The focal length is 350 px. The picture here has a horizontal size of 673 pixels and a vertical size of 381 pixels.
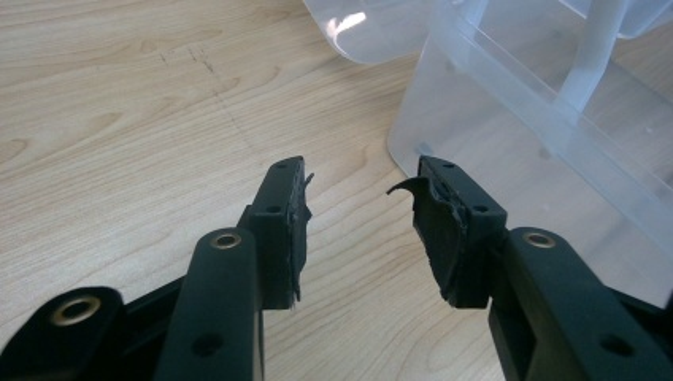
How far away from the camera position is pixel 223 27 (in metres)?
0.283

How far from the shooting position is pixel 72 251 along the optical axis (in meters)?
0.173

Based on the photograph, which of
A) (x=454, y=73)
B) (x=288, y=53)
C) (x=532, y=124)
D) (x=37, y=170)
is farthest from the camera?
(x=288, y=53)

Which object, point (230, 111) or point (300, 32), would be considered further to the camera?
point (300, 32)

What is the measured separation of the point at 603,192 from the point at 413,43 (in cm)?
23.2

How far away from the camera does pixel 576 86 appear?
0.129 metres

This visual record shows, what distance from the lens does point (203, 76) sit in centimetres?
25.1

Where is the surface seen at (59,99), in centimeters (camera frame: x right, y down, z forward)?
(-17.8, -5.9, 21.9)

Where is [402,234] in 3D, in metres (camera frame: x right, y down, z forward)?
(0.040, 0.026, 0.210)

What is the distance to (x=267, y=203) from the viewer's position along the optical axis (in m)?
0.086

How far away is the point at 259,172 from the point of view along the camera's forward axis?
21.6 centimetres

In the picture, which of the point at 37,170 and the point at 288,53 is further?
the point at 288,53

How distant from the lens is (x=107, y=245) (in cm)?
17.7

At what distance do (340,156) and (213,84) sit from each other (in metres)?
0.107

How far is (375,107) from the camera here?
26.5 cm

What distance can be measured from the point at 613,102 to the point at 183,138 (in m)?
0.378

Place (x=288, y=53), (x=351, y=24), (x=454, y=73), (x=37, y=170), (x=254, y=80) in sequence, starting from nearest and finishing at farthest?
(x=454, y=73)
(x=37, y=170)
(x=254, y=80)
(x=288, y=53)
(x=351, y=24)

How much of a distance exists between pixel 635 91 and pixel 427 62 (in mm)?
296

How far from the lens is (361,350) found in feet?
0.562

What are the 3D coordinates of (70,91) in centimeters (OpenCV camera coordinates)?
(-17.5, -6.5, 22.4)

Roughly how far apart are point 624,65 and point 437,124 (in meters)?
0.315

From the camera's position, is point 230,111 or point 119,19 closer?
point 230,111

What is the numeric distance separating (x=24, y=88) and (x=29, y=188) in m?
0.079
